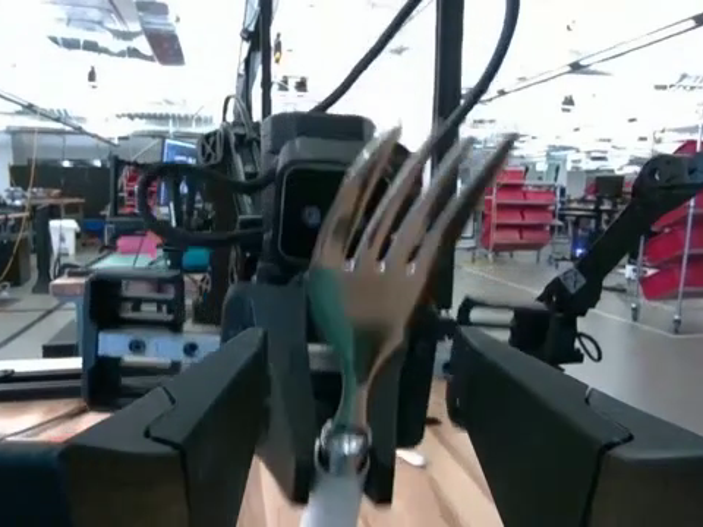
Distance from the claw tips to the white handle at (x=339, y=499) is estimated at 0.036 m.
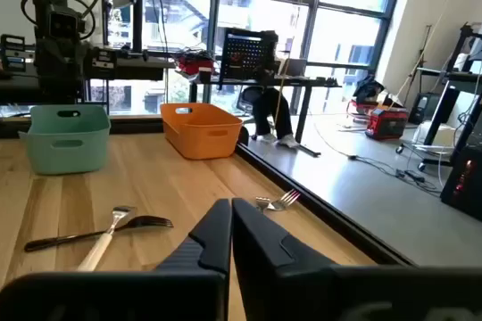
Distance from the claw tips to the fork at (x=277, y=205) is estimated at 0.375 m.
